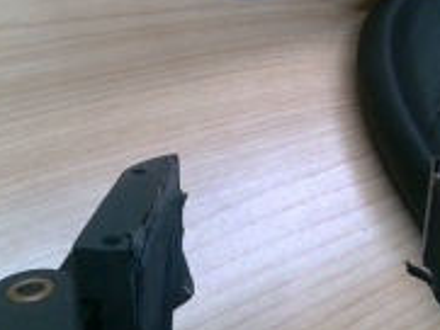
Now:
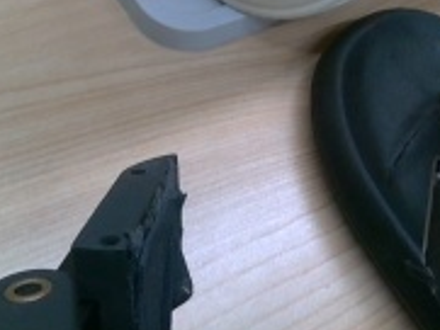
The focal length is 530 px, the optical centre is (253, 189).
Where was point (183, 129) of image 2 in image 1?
[233, 71]
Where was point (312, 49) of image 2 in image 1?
[359, 7]
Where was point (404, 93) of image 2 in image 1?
out of view
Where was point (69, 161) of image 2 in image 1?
[123, 91]
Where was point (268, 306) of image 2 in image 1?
[308, 243]
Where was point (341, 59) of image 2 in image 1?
[390, 14]
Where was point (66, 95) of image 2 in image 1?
[122, 30]
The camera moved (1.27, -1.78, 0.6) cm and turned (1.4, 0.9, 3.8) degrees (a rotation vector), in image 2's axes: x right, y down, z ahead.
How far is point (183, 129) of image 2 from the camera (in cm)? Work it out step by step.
In image 1: (233, 71)
Lens distortion: small
Without the rotation = (233, 71) rotated by (-1.4, -0.9, -3.8) degrees = (217, 86)
Disparity in y = 86 − 129 = -43 px
Pixels from centre = 86 − 189 = -103 px
Depth = (focal length × move down − pixels from centre × move ahead) ÷ disparity = (530 × (-1.78) − (-103) × 0.6) ÷ (-43) = (-943.4 − (-61.8)) ÷ (-43) = -881.6 ÷ (-43) = 20.5 cm
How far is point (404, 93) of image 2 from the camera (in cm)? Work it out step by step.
In image 1: out of view, so can't triangulate
Depth ≈ 22.1 cm
